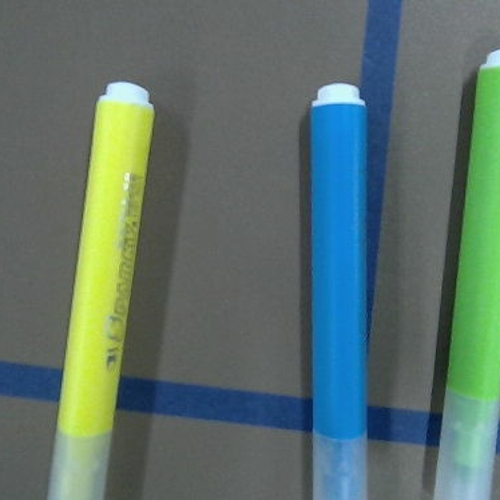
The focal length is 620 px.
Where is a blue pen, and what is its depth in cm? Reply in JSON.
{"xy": [338, 114], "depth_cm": 16.8}
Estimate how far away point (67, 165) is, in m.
0.181
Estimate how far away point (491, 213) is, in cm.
17.1
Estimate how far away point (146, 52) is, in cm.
18.1
